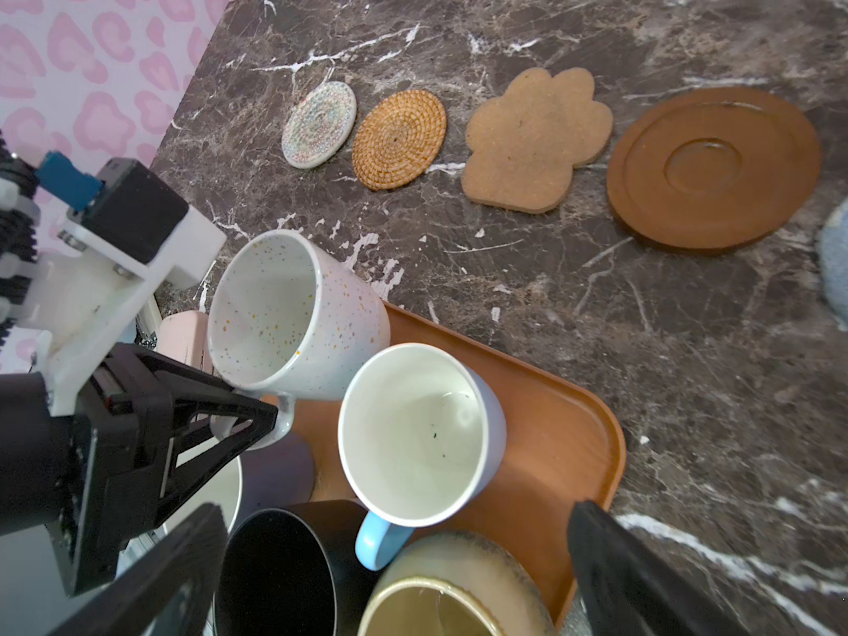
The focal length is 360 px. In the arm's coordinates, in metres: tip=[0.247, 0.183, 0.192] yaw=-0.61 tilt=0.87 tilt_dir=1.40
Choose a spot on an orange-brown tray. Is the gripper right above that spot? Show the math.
Orange-brown tray: pixel (564, 458)
Going straight down, the gripper lands at: (469, 486)
Error right in the picture ≈ 0.038 m
Error up in the picture ≈ 0.007 m
Picture right, in the arm's axes = (cos(yaw), sin(yaw)) = (cos(-0.61), sin(-0.61)) = (0.820, -0.573)
Picture up, in the arm's axes = (-sin(yaw), cos(yaw)) = (0.573, 0.820)
Move = error right · picture right + error up · picture up = 0.038 · (0.820, -0.573) + 0.007 · (0.573, 0.820) = (0.035, -0.016) m
New position = tip + move = (0.247, 0.183) + (0.035, -0.016) = (0.282, 0.167) m
Length of the move = √(0.035² + (-0.016)²) = 0.038 m
Lined up (within 0.02 m)? 0.038 ≥ 0.02, so no
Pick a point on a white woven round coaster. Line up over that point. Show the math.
White woven round coaster: pixel (317, 129)
Going straight down, the gripper lands at: (469, 486)
Error right in the picture ≈ -0.181 m
Error up in the picture ≈ 0.344 m
Picture right, in the arm's axes = (cos(yaw), sin(yaw)) = (cos(-0.61), sin(-0.61)) = (0.820, -0.573)
Picture up, in the arm's axes = (-sin(yaw), cos(yaw)) = (0.573, 0.820)
Move = error right · picture right + error up · picture up = -0.181 · (0.820, -0.573) + 0.344 · (0.573, 0.820) = (0.049, 0.386) m
New position = tip + move = (0.247, 0.183) + (0.049, 0.386) = (0.296, 0.569) m
Length of the move = √(0.049² + 0.386²) = 0.389 m
Lined up to begin with (within 0.02 m)? 0.389 ≥ 0.02, so no
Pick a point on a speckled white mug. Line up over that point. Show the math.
Speckled white mug: pixel (331, 334)
Going straight down, the gripper lands at: (469, 486)
Error right in the picture ≈ -0.066 m
Error up in the picture ≈ 0.071 m
Picture right, in the arm's axes = (cos(yaw), sin(yaw)) = (cos(-0.61), sin(-0.61)) = (0.820, -0.573)
Picture up, in the arm's axes = (-sin(yaw), cos(yaw)) = (0.573, 0.820)
Move = error right · picture right + error up · picture up = -0.066 · (0.820, -0.573) + 0.071 · (0.573, 0.820) = (-0.013, 0.096) m
New position = tip + move = (0.247, 0.183) + (-0.013, 0.096) = (0.234, 0.279) m
Length of the move = √((-0.013)² + 0.096²) = 0.097 m
Lined up to begin with (within 0.02 m)? 0.097 ≥ 0.02, so no
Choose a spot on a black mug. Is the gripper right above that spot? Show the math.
Black mug: pixel (296, 584)
Going straight down, the gripper lands at: (469, 486)
Error right in the picture ≈ -0.136 m
Error up in the picture ≈ -0.068 m
Picture right, in the arm's axes = (cos(yaw), sin(yaw)) = (cos(-0.61), sin(-0.61)) = (0.820, -0.573)
Picture up, in the arm's axes = (-sin(yaw), cos(yaw)) = (0.573, 0.820)
Move = error right · picture right + error up · picture up = -0.136 · (0.820, -0.573) + (-0.068) · (0.573, 0.820) = (-0.150, 0.022) m
New position = tip + move = (0.247, 0.183) + (-0.150, 0.022) = (0.097, 0.205) m
Length of the move = √((-0.150)² + 0.022²) = 0.152 m
Lined up (within 0.02 m)? 0.152 ≥ 0.02, so no
